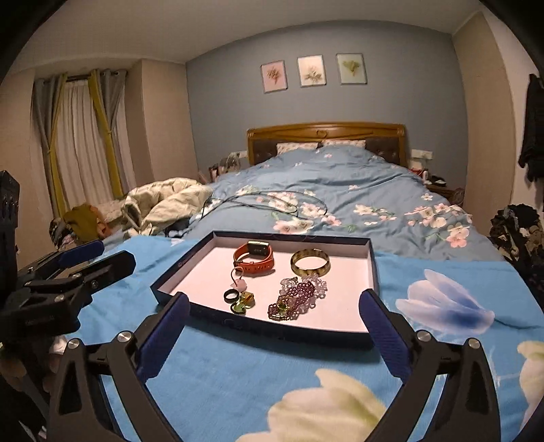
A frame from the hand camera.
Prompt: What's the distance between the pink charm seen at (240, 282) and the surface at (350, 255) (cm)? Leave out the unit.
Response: 18.3

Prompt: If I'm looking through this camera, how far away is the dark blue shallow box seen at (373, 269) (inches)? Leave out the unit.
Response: 10.3

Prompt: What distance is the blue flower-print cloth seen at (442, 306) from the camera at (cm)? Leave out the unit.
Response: 19.8

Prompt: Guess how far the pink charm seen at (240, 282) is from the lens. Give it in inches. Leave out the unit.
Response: 11.5

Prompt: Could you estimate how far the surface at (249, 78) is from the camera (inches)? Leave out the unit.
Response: 80.5

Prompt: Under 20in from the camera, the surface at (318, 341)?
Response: Yep

